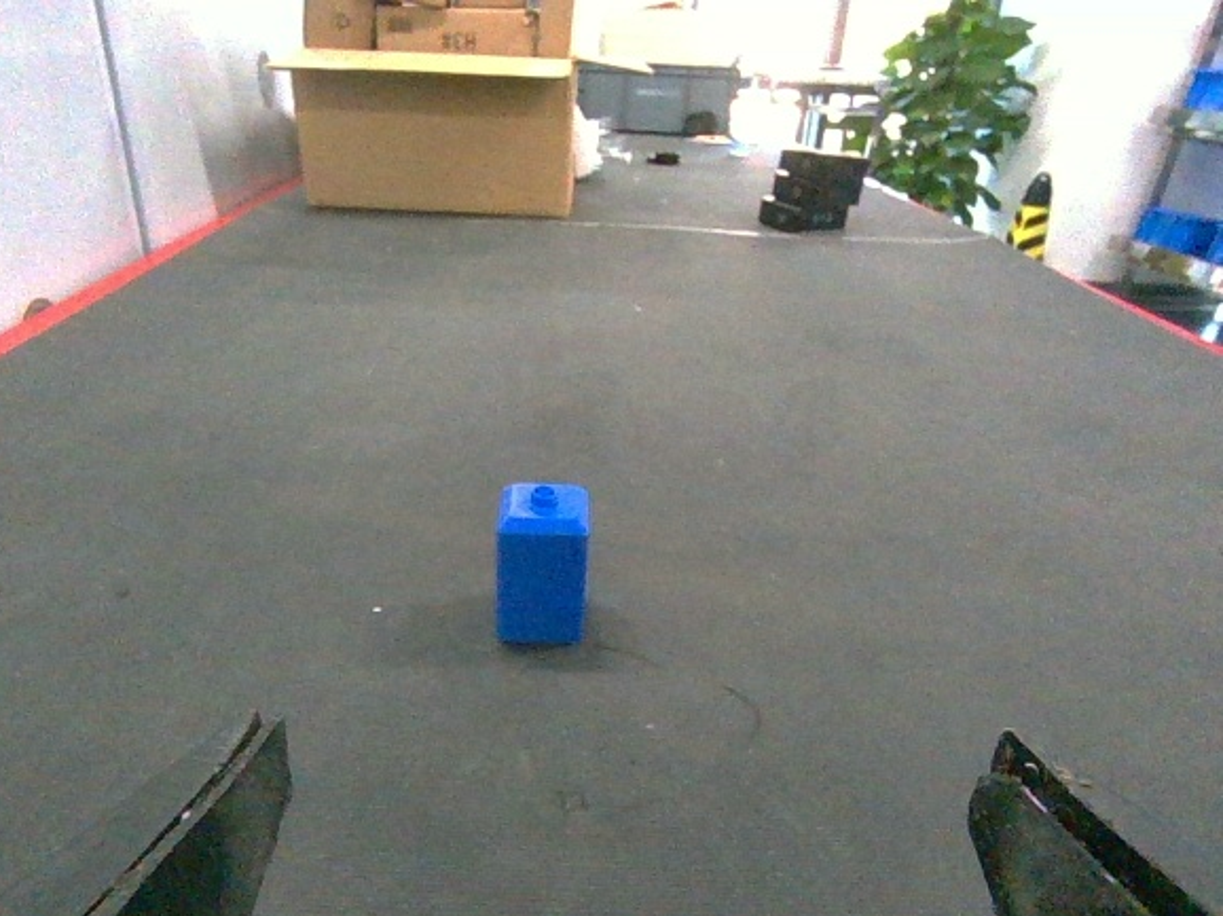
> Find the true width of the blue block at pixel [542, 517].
44 millimeters
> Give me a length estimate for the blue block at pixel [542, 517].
82 millimeters
